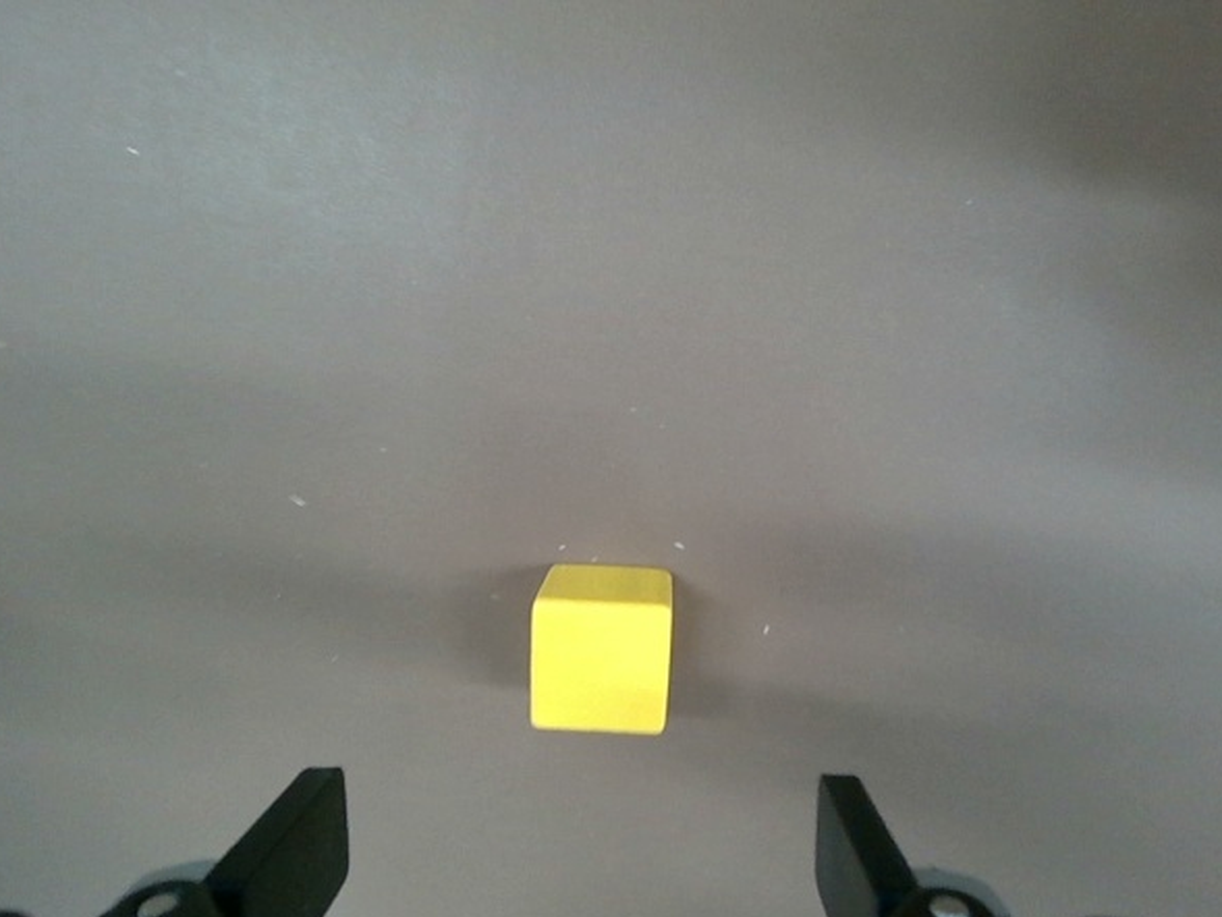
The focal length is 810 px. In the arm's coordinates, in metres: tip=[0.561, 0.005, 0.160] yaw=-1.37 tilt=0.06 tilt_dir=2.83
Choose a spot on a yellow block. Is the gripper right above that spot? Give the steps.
Yellow block: at (602, 621)
Where the gripper would land: (617, 617)
Offset right in the image ≈ -0.005 m
Offset up in the image ≈ -0.001 m
Image right, in the arm's axes = (cos(yaw), sin(yaw)) = (cos(-1.37), sin(-1.37)) = (0.199, -0.980)
Image up, in the arm's axes = (-sin(yaw), cos(yaw)) = (0.980, 0.199)
Move = offset right · image right + offset up · image up = -0.005 · (0.199, -0.980) + (-0.001) · (0.980, 0.199) = (-0.002, 0.005) m
Goal = tip + move = (0.561, 0.005) + (-0.002, 0.005) = (0.559, 0.010) m
Length of the move = √((-0.002)² + 0.005²) = 0.005 m
Lined up (within 0.02 m)? 0.005 < 0.02, so yes
